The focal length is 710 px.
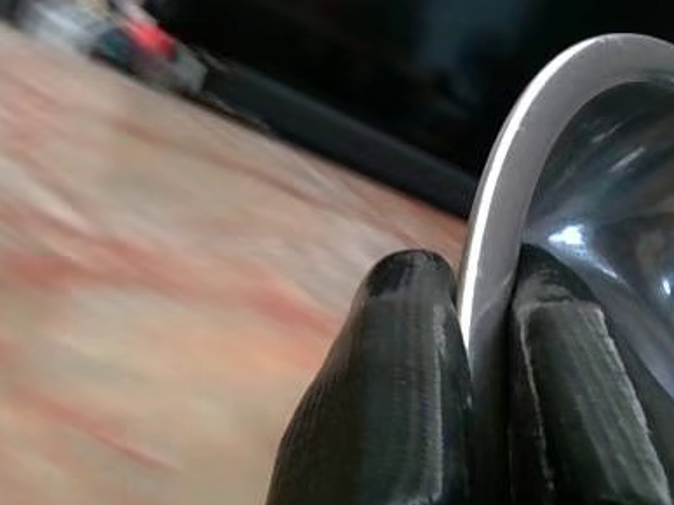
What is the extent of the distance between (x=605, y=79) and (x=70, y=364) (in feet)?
0.976

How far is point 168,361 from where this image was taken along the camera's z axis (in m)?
0.385

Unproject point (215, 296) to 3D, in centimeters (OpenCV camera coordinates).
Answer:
(-7.7, 2.9, 46.8)

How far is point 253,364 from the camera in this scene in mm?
417

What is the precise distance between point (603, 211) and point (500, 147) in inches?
2.81

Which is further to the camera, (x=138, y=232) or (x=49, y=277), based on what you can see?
(x=138, y=232)

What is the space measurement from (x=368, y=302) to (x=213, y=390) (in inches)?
12.52

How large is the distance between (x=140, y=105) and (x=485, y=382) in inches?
31.50

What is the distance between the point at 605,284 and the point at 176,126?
708mm

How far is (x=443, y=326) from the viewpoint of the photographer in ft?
0.228

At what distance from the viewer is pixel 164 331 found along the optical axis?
0.409 metres

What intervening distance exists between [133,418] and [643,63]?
0.901 ft

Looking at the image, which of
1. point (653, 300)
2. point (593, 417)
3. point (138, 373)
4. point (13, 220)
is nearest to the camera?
point (593, 417)

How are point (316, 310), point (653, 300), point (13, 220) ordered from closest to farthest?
point (653, 300), point (13, 220), point (316, 310)

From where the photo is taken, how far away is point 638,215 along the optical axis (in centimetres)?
15.9

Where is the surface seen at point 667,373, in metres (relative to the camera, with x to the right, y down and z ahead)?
(0.080, 0.030, 0.166)

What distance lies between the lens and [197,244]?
1.717 feet

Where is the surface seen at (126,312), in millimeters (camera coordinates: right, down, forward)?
(-116, 33, 409)

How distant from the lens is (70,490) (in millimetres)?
282

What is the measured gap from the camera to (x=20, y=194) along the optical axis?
476 mm

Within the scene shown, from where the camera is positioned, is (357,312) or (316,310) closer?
(357,312)

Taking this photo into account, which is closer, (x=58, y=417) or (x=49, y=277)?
(x=58, y=417)

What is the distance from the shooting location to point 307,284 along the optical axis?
0.548 meters
